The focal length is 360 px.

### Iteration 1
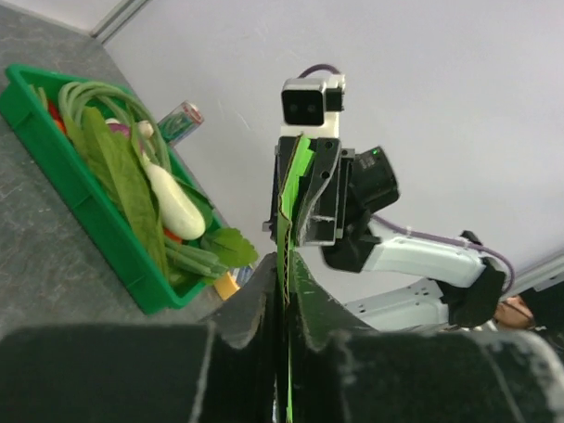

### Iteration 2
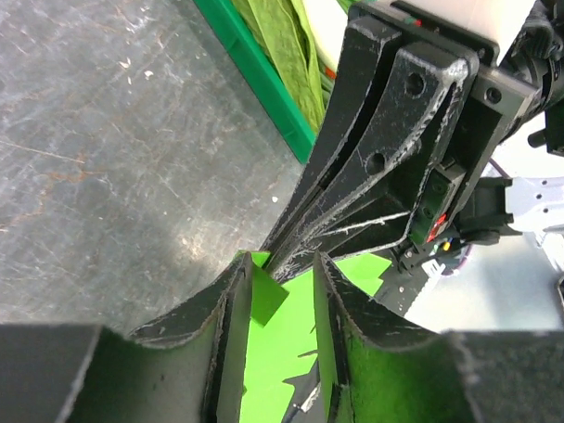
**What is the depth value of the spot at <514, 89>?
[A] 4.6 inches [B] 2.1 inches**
[A] 4.6 inches

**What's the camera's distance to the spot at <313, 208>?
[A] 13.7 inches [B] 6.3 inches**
[B] 6.3 inches

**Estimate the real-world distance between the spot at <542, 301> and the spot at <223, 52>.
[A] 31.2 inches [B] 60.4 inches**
[A] 31.2 inches

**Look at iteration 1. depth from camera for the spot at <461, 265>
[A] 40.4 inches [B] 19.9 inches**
[B] 19.9 inches

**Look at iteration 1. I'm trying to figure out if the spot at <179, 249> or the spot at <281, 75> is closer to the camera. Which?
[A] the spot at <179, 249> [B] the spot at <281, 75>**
[A] the spot at <179, 249>

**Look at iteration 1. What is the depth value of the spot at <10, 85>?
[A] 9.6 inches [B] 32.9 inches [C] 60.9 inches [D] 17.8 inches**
[D] 17.8 inches

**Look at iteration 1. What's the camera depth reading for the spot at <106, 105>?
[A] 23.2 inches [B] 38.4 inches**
[A] 23.2 inches

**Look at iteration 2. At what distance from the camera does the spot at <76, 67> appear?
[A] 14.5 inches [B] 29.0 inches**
[A] 14.5 inches

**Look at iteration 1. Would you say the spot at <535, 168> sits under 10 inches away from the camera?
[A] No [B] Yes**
[A] No

